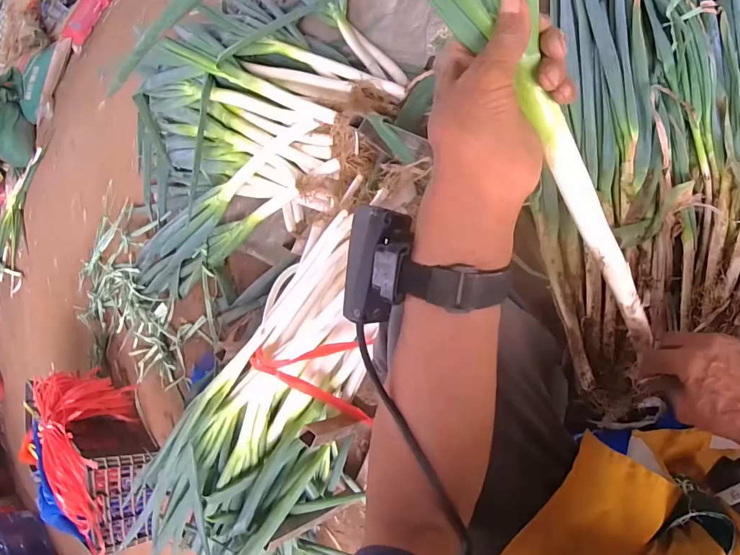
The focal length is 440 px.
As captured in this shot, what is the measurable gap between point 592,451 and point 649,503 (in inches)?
3.77

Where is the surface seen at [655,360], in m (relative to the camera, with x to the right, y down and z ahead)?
(0.251, 0.083, 0.333)

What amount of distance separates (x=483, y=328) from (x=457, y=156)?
10.7cm

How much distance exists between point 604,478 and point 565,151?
0.29 meters

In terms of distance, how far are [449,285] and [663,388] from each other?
10.01 inches

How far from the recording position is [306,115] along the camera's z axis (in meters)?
0.81

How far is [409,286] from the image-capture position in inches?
9.94

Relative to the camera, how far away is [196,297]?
1.10 m

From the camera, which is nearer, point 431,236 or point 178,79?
point 431,236

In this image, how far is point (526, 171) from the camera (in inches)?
9.18

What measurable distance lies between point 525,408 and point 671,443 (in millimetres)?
286

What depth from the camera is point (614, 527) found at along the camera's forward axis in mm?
307

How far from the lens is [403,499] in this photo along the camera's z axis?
26.3cm

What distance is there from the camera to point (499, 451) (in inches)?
11.57

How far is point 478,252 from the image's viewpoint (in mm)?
236

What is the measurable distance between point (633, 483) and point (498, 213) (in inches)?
11.83

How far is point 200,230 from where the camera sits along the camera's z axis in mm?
1027

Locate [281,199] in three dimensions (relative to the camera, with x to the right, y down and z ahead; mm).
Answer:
(-195, -160, 925)

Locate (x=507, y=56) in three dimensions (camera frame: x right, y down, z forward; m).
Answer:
(0.068, -0.118, 0.205)
